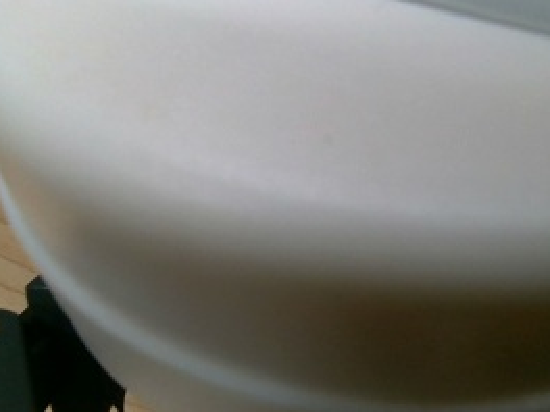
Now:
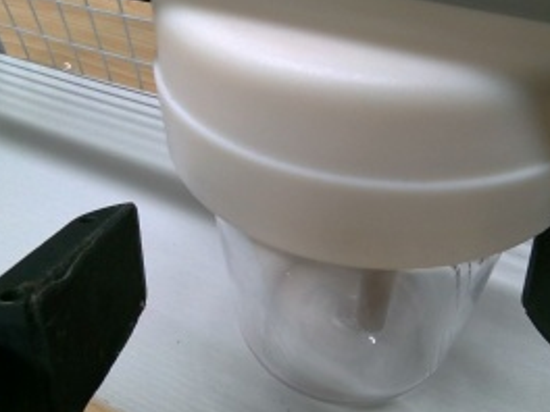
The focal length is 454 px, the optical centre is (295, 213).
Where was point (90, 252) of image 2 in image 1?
on the gripper
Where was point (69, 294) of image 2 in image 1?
on the gripper
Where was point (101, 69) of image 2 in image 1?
out of view
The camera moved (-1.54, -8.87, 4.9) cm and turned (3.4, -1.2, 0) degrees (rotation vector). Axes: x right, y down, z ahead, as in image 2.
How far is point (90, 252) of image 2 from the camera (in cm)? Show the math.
In image 1: it moves with the camera, so can't triangulate
Depth ≈ 7.6 cm
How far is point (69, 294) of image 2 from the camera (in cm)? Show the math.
In image 1: it moves with the camera, so can't triangulate
Depth ≈ 7.0 cm
